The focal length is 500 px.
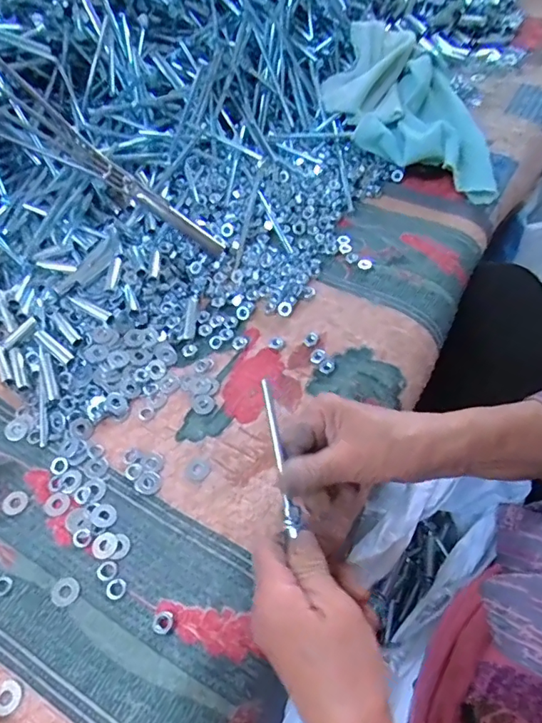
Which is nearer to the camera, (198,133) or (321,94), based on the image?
(198,133)

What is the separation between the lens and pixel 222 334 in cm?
48.1

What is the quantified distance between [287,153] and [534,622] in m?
0.52

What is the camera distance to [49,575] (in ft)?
1.17

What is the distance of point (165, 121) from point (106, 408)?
1.211 feet

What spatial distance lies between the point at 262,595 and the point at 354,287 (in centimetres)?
32.0

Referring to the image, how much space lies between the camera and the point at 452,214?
569 mm

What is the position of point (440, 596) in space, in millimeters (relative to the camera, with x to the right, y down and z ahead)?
(145, 202, 427)

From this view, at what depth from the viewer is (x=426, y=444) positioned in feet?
1.06

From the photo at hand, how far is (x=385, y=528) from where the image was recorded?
1.441 ft

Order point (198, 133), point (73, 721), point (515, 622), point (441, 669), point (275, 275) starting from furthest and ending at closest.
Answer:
point (198, 133) → point (275, 275) → point (441, 669) → point (73, 721) → point (515, 622)

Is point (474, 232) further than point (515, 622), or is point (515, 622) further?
point (474, 232)

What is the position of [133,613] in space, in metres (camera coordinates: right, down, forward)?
(-0.096, 0.176, 0.348)

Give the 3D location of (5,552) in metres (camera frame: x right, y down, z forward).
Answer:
(-0.195, 0.140, 0.365)

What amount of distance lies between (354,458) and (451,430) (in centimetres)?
6.8

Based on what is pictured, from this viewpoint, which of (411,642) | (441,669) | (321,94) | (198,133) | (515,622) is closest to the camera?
(515,622)

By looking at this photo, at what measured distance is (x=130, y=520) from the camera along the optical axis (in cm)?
38.4

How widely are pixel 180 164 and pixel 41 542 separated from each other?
0.41 metres

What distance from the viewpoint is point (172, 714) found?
31.4cm

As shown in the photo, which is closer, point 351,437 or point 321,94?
point 351,437

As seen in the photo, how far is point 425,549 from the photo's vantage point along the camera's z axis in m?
0.51

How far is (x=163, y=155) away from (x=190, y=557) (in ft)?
1.44

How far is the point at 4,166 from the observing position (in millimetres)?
557
